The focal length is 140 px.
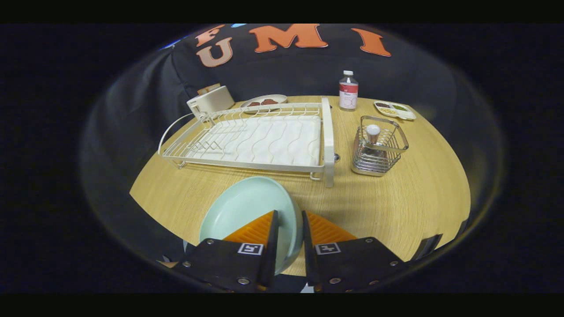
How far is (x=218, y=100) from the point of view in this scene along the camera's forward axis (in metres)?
0.53

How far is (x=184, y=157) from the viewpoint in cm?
30.8

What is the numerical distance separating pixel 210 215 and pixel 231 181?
0.384 ft

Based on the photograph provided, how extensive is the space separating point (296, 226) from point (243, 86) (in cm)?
81.2

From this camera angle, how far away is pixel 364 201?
0.796 ft

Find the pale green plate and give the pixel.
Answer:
[242, 207]

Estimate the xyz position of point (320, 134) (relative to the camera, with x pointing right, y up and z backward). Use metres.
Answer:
(0.091, 0.090, -0.370)

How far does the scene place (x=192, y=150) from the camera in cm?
41.3

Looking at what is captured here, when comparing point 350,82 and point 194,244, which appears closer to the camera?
point 194,244

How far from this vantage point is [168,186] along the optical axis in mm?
324

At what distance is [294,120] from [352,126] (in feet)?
0.59

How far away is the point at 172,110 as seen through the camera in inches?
27.71

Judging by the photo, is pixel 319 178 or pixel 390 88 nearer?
pixel 319 178

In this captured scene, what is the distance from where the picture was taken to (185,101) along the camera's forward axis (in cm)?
74.3

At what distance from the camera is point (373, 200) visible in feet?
0.79

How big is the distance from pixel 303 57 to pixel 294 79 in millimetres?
143

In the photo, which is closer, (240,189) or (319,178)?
(240,189)

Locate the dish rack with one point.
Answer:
(328, 141)

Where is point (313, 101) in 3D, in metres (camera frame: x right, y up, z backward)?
(0.106, 0.285, -0.518)
